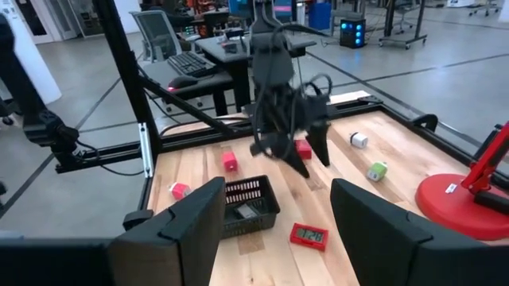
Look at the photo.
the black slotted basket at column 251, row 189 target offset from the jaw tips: Left 1.7 centimeters, then down 22.7 centimeters, then forward 38.6 centimeters.
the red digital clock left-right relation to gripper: Right.
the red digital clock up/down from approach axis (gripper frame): Down 25.9 centimeters.
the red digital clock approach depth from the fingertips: 27.5 centimeters.
